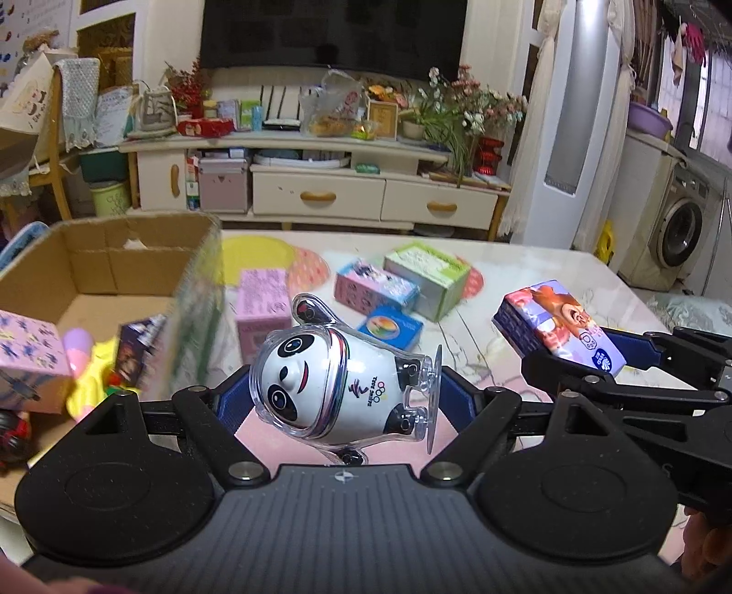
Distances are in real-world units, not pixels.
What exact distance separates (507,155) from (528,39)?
26.58 inches

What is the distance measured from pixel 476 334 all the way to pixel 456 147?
1.20 meters

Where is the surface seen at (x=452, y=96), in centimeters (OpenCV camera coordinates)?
(48.4, -89.5, 132.3)

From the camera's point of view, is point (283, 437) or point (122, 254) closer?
point (283, 437)

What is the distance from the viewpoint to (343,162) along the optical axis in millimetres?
1316

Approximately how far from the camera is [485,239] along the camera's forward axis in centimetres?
155.2

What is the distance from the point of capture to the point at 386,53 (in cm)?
122.8

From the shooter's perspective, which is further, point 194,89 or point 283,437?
point 194,89

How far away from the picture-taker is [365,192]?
4.355ft

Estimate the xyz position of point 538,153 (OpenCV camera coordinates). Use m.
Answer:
(0.835, -0.599, 1.220)

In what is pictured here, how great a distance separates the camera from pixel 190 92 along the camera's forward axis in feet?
3.96

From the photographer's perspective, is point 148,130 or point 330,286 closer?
point 330,286

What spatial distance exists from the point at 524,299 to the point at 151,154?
1.46 meters

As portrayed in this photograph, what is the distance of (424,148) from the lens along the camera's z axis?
4.236 feet

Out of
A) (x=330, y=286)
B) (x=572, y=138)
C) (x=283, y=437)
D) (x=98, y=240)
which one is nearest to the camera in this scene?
(x=283, y=437)

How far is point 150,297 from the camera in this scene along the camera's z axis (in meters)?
0.34

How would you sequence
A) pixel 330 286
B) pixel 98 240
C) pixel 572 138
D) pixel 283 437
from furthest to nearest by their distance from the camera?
pixel 572 138 → pixel 330 286 → pixel 98 240 → pixel 283 437

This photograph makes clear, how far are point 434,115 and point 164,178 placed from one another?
1205 mm

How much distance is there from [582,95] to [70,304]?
1748 millimetres

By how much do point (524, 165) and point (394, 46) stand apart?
789mm

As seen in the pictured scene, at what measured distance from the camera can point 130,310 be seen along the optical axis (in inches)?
12.31

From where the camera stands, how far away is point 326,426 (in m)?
0.11

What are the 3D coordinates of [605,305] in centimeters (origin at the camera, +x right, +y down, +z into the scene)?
(41.5, 2.3, 42.9)
